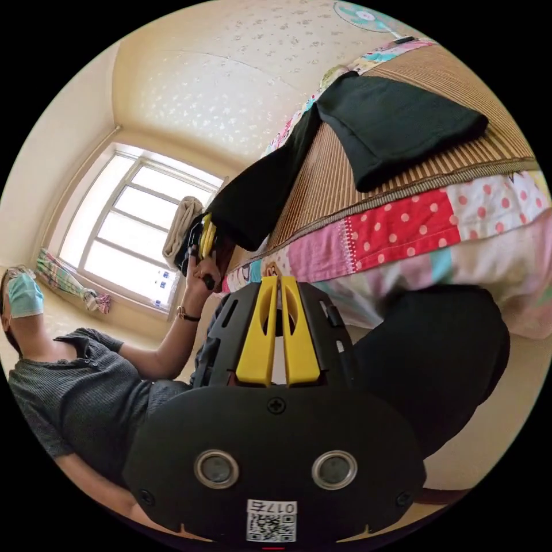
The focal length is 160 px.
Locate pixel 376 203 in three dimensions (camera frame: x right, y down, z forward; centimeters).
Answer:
(10.5, -8.1, 13.4)

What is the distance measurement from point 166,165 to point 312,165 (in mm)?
2591

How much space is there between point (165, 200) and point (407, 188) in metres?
2.53

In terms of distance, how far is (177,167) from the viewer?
67.26 inches

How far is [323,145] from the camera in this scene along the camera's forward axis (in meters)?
0.27

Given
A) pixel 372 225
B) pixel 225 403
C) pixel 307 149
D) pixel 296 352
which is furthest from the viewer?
pixel 307 149

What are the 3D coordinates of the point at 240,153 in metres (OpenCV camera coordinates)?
(-0.460, -1.713, 1.722)

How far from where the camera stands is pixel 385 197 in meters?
0.12

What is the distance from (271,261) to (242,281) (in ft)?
0.58

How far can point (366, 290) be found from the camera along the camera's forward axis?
0.16 metres

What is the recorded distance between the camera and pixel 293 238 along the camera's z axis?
25.4 cm

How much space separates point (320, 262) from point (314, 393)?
17.4cm

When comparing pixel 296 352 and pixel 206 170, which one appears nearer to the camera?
pixel 296 352

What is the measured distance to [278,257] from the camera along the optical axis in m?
0.29

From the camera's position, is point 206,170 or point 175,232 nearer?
point 175,232

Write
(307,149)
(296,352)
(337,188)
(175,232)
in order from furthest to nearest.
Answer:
(175,232), (307,149), (337,188), (296,352)

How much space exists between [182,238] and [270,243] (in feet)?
1.99

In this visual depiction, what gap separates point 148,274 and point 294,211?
6.907 ft

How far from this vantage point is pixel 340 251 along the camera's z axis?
17.5cm

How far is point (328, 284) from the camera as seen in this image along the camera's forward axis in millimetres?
197

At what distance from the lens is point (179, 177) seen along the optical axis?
179.7cm

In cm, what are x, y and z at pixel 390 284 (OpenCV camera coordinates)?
(11.7, 0.2, 13.9)

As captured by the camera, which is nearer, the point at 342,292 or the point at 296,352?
the point at 296,352
